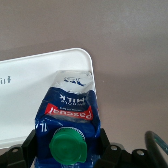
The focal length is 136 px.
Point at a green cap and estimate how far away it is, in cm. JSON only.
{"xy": [67, 145], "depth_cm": 12.0}
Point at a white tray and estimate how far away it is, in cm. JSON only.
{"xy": [10, 112], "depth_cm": 33.1}
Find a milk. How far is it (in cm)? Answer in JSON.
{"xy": [69, 109], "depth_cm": 15.2}
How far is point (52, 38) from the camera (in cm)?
28.9
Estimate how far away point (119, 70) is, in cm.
31.4
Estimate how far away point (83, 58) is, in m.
0.298
